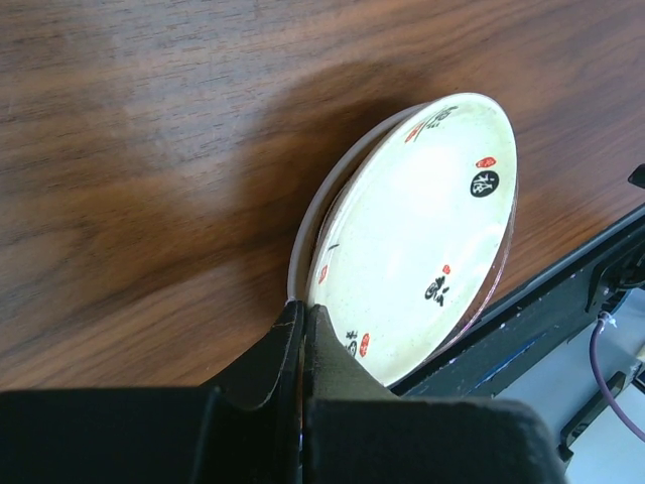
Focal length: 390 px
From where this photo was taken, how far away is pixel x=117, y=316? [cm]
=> I'd estimate 15.3 cm.
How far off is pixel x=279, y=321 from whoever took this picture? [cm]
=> Depth: 12.0 cm.
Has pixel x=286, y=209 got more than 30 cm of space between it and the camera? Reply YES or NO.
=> NO
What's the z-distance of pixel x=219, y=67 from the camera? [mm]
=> Depth: 134 mm.
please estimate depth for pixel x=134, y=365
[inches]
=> Pixel x=134, y=365 sits about 6.6 in away.
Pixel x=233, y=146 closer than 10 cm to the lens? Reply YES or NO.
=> NO
